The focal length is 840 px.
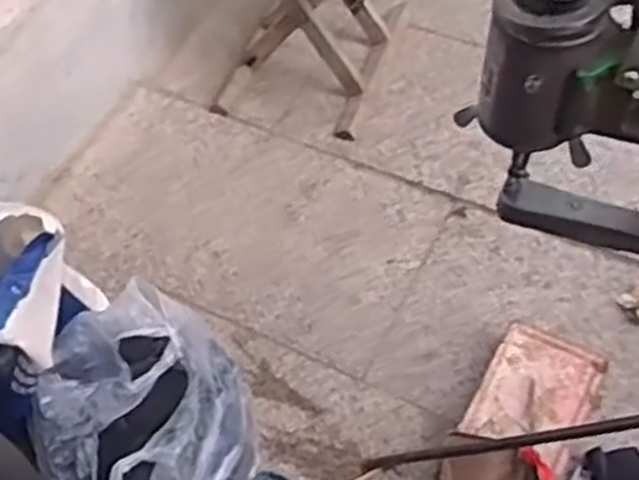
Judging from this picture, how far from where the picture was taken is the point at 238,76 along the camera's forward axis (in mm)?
1295

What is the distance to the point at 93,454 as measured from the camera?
879 mm

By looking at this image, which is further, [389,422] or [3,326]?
[389,422]

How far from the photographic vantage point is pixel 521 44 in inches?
17.87

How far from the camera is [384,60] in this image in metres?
1.298

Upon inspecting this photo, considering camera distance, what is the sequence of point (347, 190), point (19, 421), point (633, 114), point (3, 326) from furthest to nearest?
point (347, 190), point (19, 421), point (3, 326), point (633, 114)

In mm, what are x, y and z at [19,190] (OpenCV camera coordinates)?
(-422, -70, 1171)

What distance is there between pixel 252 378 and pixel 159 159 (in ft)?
1.273

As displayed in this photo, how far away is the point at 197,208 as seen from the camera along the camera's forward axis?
3.869 ft

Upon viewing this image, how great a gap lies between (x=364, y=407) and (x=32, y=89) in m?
0.601

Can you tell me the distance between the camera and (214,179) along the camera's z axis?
1202mm

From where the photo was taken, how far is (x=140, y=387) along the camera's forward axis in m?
0.893

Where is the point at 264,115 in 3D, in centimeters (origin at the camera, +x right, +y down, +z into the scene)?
(-8.3, -18.4, 126.2)

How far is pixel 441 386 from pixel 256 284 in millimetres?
279

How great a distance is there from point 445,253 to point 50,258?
0.509m

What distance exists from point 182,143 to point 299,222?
228mm

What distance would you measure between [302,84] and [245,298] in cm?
38.0

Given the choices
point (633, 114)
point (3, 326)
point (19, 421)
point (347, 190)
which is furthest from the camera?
point (347, 190)

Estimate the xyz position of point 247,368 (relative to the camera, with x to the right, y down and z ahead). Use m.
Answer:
(-0.090, 0.160, 1.034)

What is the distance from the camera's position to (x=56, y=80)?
3.760 ft

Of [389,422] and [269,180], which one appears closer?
[389,422]

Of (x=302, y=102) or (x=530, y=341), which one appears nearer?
(x=530, y=341)

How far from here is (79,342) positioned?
2.953 ft
